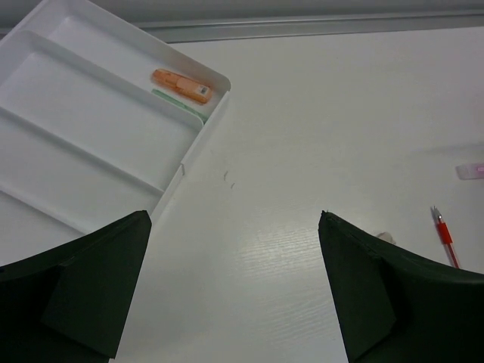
How far are the gripper fingertips from the tray at (76, 129)?
322 millimetres

